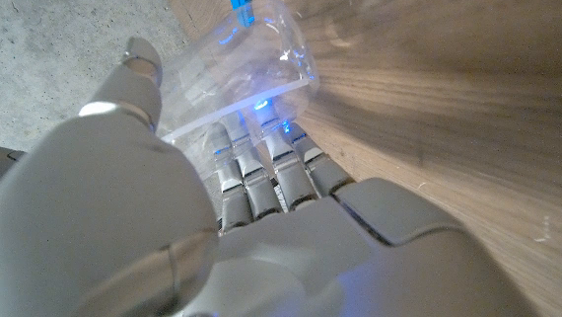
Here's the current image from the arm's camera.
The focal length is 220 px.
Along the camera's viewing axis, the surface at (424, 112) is thirteen centimetres out.
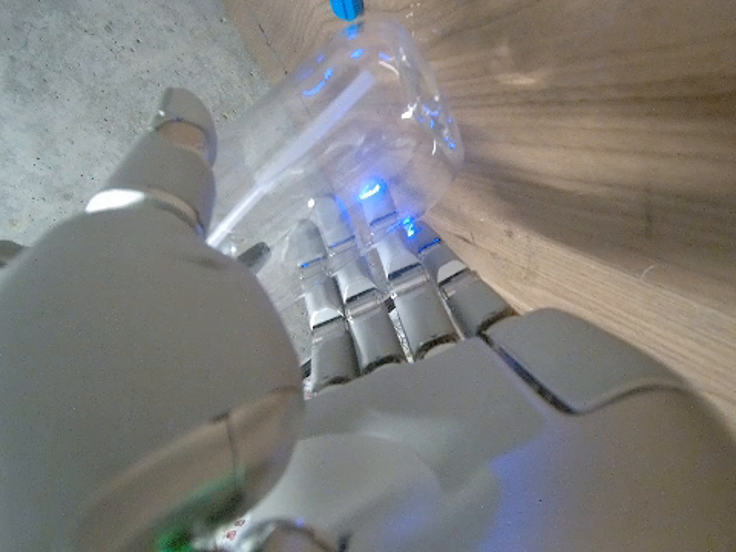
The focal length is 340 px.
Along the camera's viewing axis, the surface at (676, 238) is twelve centimetres out.
